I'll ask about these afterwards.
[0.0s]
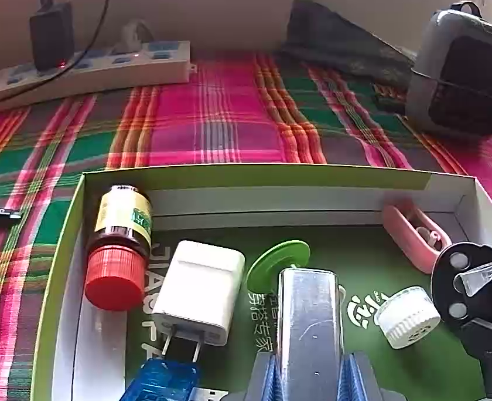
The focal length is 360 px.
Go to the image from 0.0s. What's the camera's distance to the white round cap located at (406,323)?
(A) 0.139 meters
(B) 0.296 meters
A

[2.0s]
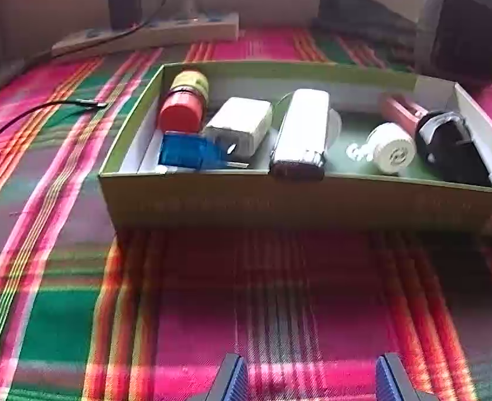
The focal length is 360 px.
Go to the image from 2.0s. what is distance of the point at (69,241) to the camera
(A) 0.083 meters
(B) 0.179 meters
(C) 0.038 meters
B

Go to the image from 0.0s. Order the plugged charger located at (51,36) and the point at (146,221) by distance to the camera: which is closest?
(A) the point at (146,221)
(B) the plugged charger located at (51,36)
A

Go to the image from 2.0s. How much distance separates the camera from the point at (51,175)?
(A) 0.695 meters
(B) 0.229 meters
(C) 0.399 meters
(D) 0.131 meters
B

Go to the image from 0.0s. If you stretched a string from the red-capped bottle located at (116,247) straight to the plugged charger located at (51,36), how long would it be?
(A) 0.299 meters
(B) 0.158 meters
A

